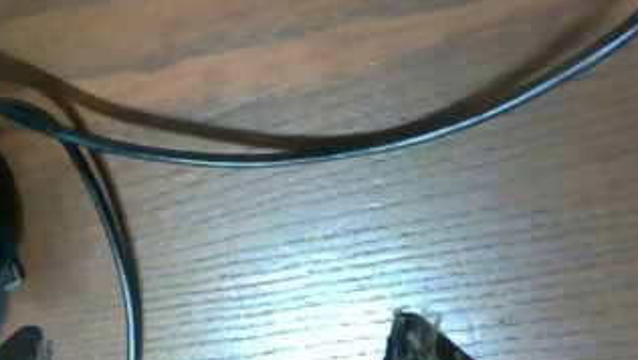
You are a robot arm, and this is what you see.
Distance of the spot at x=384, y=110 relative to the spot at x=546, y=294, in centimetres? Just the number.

7.1

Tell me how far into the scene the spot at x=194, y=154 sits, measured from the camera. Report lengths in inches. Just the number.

8.4

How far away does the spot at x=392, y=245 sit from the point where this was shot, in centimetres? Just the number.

21.1

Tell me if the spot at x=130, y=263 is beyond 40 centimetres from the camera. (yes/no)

No.

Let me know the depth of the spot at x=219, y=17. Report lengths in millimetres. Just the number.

202

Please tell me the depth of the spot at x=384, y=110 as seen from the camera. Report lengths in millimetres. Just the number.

201

